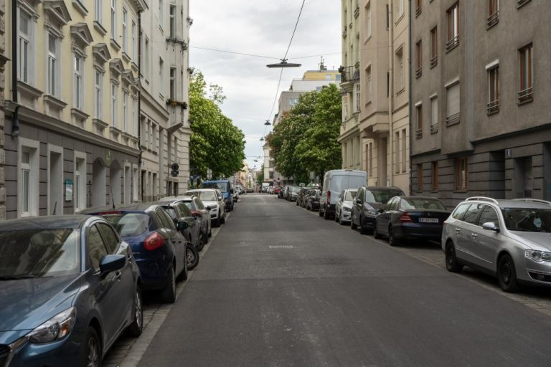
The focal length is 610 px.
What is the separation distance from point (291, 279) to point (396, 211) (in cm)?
736

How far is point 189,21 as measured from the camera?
48.3 m

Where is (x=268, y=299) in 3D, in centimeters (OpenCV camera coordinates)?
(-10, 171, 897)

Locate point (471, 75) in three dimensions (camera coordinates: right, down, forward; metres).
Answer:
(6.93, -3.82, 21.61)

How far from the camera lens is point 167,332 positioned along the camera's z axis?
709cm

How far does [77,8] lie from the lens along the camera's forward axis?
19.1 metres

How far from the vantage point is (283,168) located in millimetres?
73688

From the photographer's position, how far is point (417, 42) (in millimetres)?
29078

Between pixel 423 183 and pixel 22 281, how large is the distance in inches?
971

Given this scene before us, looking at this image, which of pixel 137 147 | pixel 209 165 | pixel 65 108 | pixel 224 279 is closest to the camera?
pixel 224 279

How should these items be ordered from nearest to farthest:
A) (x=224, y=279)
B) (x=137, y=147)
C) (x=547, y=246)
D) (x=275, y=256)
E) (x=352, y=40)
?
(x=547, y=246) → (x=224, y=279) → (x=275, y=256) → (x=137, y=147) → (x=352, y=40)

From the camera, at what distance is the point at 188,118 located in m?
49.8

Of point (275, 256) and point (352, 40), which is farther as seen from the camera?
point (352, 40)

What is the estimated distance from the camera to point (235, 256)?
1505 cm

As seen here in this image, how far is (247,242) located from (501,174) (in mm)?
8801

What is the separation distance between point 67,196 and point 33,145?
3.18 metres

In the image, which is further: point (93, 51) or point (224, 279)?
point (93, 51)

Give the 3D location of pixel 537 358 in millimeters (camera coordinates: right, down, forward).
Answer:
(2467, 1655, 5770)

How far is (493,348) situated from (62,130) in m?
14.3

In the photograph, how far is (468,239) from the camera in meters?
11.3

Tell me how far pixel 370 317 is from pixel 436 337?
1130mm

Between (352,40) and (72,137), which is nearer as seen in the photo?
(72,137)

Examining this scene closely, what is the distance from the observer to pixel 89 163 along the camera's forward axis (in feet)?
68.7
